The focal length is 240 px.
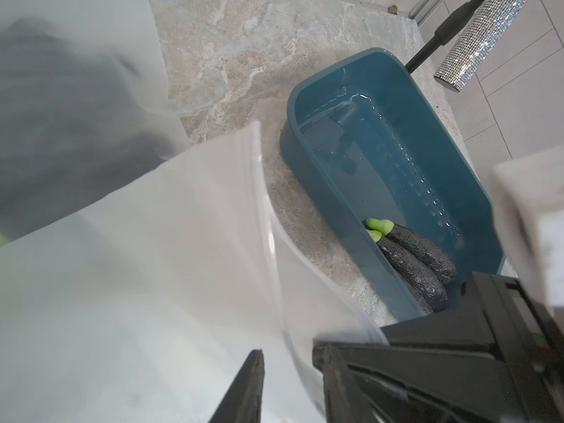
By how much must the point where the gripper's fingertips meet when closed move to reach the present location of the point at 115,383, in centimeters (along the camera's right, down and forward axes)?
(-13.7, 7.4, 9.7)

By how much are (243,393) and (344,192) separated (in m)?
0.295

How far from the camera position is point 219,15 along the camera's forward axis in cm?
32.7

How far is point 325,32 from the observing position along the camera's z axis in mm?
407

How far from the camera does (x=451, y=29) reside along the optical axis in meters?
0.313

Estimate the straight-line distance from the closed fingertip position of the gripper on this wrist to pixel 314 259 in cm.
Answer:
20.0

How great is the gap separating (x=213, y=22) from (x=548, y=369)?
41.5 cm

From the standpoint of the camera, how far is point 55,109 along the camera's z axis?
0.229 metres

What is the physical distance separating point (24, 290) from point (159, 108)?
18.7cm

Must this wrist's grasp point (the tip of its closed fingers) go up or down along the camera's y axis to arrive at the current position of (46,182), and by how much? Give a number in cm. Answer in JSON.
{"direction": "up", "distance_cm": 7.7}

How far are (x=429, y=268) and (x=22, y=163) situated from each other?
44.4cm

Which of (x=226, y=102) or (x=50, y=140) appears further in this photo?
(x=226, y=102)

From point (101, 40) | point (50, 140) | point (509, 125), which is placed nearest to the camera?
point (50, 140)

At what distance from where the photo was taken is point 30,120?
0.219 metres

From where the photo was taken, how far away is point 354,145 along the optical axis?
0.365 m

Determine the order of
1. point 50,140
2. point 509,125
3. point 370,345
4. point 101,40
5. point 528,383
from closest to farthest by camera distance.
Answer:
point 528,383
point 370,345
point 50,140
point 101,40
point 509,125

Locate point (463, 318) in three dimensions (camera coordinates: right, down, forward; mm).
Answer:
(81, 45, 99)

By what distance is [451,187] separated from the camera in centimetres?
37.3

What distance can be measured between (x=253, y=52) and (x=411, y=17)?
18.27 inches

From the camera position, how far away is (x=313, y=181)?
0.921 ft

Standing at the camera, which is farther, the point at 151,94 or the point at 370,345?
the point at 151,94

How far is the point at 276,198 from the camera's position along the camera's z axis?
29.1cm

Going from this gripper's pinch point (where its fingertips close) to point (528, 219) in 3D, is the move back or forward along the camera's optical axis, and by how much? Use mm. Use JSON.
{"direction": "back", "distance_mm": 45}

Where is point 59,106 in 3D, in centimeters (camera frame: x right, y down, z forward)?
(-20.1, -8.9, 23.0)

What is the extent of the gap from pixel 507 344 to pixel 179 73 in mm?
345

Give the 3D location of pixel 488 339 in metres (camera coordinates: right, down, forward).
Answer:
(0.083, 0.048, 0.088)

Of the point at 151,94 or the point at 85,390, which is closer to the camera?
the point at 85,390
